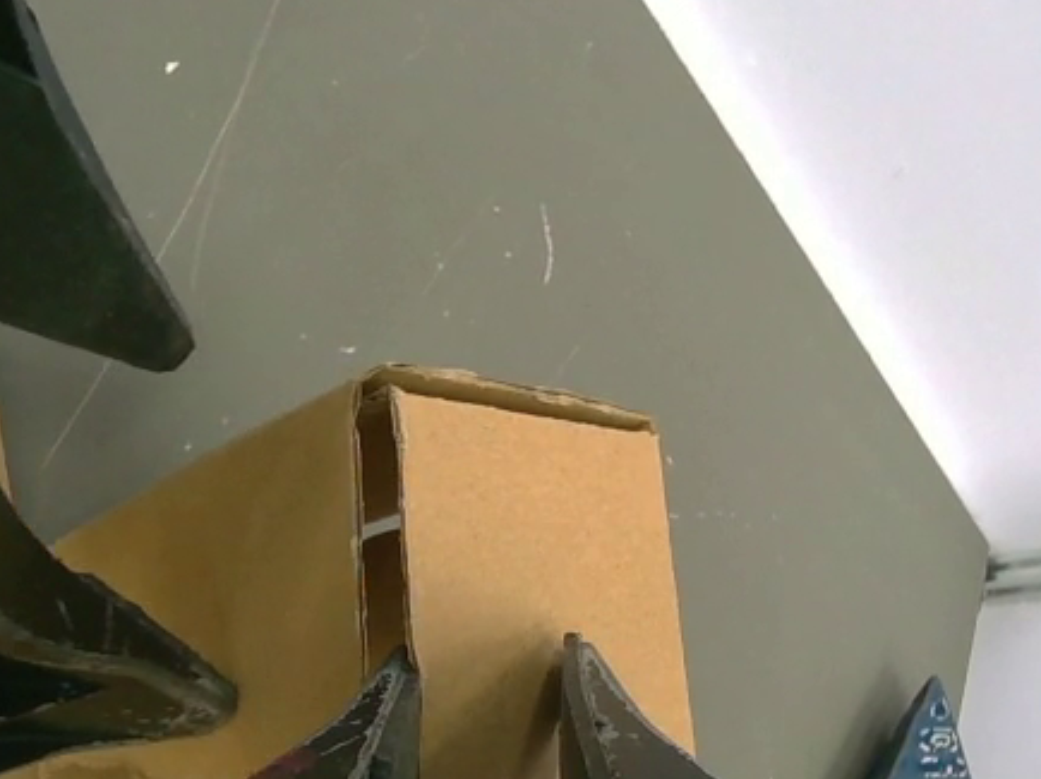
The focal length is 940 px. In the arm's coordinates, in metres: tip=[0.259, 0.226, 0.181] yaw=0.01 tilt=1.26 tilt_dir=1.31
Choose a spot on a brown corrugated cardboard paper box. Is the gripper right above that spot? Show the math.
Brown corrugated cardboard paper box: at (471, 518)
Spot straight below the gripper: (492, 660)
Gap right in the picture ≈ -0.011 m
Gap up in the picture ≈ 0.019 m
Picture right, in the arm's axes = (cos(yaw), sin(yaw)) = (cos(0.01), sin(0.01)) = (1.000, 0.010)
Picture up, in the arm's axes = (-sin(yaw), cos(yaw)) = (-0.010, 1.000)
Move = gap right × picture right + gap up × picture up = -0.011 × (1.000, 0.010) + 0.019 × (-0.010, 1.000) = (-0.011, 0.019) m
New position = tip + move = (0.259, 0.226) + (-0.011, 0.019) = (0.248, 0.245) m
Distance to move = √((-0.011)² + 0.019²) = 0.022 m
Lined up (within 0.02 m)? 0.022 ≥ 0.02, so no
